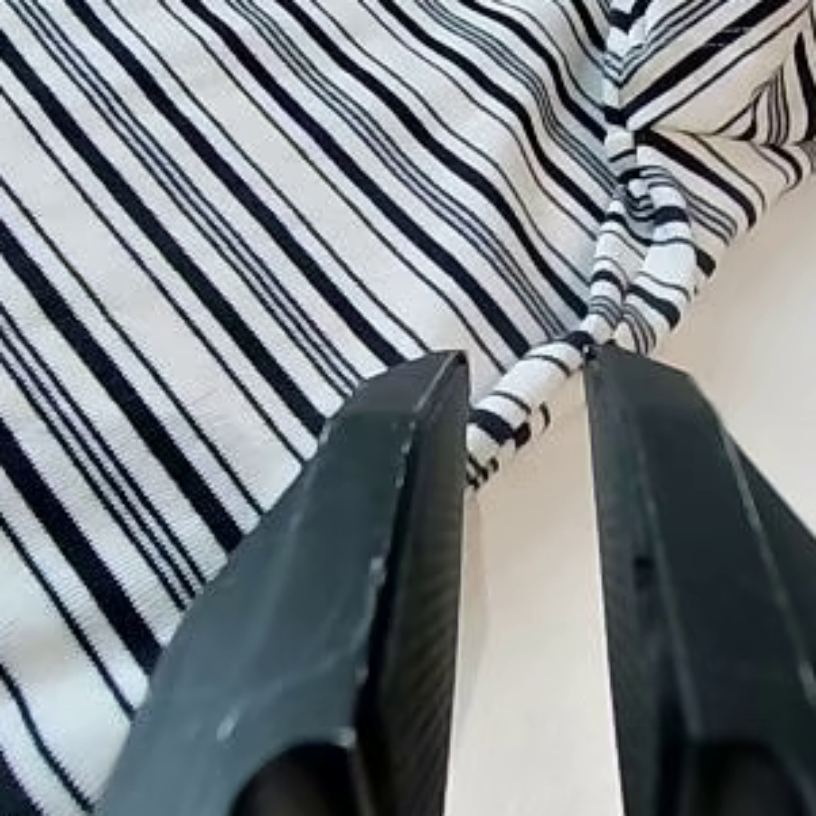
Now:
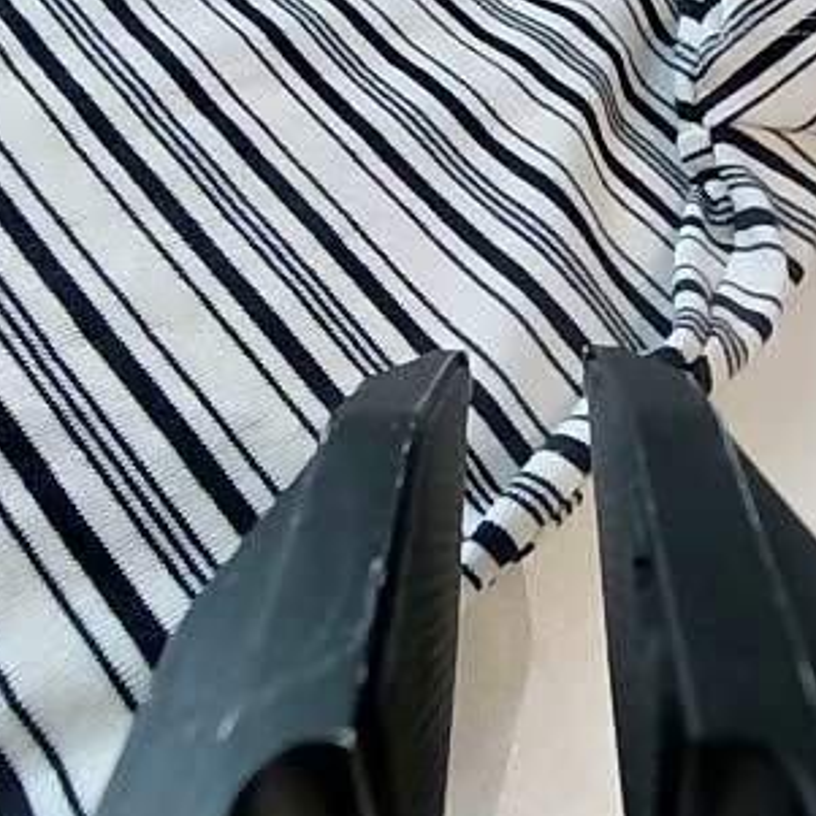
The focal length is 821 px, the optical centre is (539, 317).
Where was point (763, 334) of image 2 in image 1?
[671, 321]
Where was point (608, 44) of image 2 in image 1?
[545, 51]
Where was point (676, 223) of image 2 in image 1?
[600, 219]
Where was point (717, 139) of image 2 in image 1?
[639, 141]
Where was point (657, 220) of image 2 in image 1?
[584, 216]
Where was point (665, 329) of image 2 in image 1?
[582, 315]
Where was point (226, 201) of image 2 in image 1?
[181, 195]
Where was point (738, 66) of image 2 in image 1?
[659, 74]
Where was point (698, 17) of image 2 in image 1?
[625, 28]
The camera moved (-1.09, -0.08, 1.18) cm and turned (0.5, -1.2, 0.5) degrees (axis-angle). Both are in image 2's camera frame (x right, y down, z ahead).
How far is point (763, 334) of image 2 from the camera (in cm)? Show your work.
Match in image 1: (671, 321)
Lens distortion: small
Corrected for the turn = (671, 321) rotated by (-0.5, 1.2, -0.5) degrees = (689, 327)
Parallax in x = 689 − 763 = -74 px
Pixels from centre = 689 − 539 = 150 px
Depth = (focal length × move right − pixels from centre × move ahead) ÷ parallax = (821 × (-1.09) − 150 × 1.18) ÷ (-74) = (-894.89 − 177) ÷ (-74) = -1071.89 ÷ (-74) = 14.5 cm
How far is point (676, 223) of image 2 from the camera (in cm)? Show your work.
Match in image 1: (600, 219)
Lens distortion: small
Corrected for the turn = (600, 219) rotated by (-0.5, 1.2, -0.5) degrees = (616, 225)
Parallax in x = 616 − 676 = -60 px
Pixels from centre = 616 − 539 = 77 px
Depth = (focal length × move right − pixels from centre × move ahead) ÷ parallax = (821 × (-1.09) − 77 × 1.18) ÷ (-60) = (-894.89 − 90.86) ÷ (-60) = -985.75 ÷ (-60) = 16.4 cm
